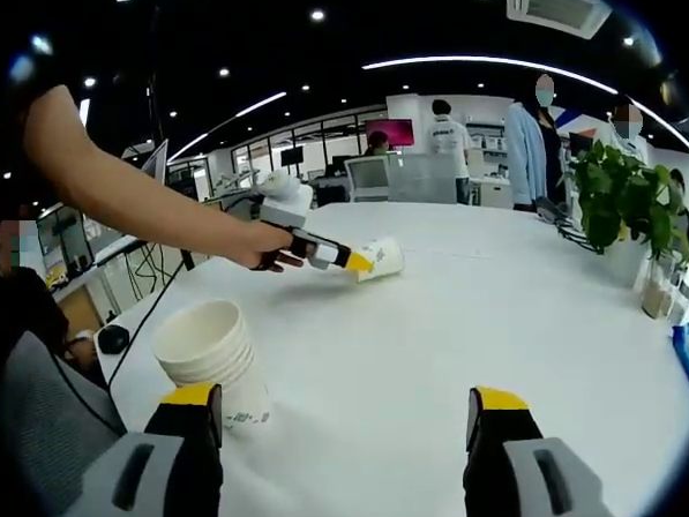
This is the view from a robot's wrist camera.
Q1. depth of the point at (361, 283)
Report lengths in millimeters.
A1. 418

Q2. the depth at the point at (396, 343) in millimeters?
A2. 268

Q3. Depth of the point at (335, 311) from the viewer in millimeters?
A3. 348

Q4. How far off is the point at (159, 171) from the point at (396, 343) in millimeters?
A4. 764

